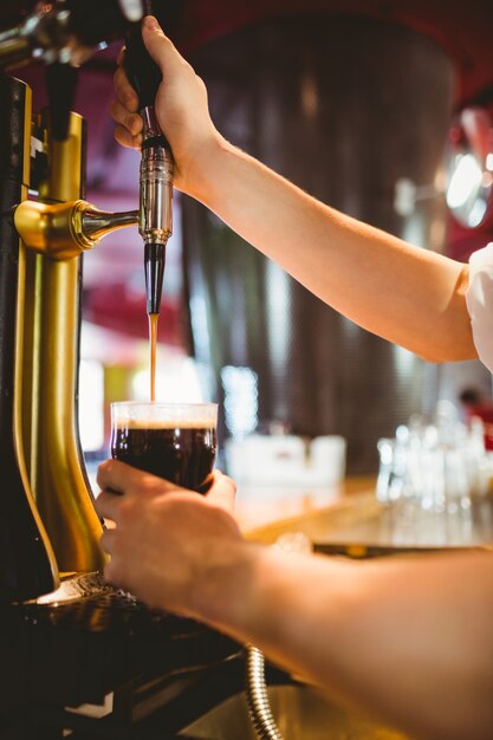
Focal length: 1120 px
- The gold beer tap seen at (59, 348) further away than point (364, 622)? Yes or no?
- yes
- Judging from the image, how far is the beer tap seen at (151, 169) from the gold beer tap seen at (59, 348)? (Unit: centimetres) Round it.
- approximately 17 centimetres
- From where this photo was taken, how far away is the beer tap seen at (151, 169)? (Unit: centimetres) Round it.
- approximately 88 centimetres
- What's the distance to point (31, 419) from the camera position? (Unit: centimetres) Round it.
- approximately 93 centimetres
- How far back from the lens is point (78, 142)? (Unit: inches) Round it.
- approximately 38 inches
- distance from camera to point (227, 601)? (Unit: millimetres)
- approximately 690 millimetres
